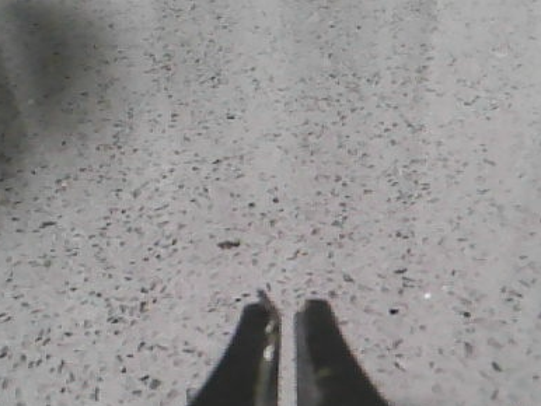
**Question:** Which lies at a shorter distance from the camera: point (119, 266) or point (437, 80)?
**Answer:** Going with point (119, 266).

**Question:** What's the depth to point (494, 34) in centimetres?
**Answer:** 28.2 cm from the camera.

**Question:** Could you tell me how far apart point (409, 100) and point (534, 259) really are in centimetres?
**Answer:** I'd say 8.4 cm.

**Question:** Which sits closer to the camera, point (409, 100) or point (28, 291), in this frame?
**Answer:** I'd say point (28, 291).

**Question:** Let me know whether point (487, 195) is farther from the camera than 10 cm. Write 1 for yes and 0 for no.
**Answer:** 1

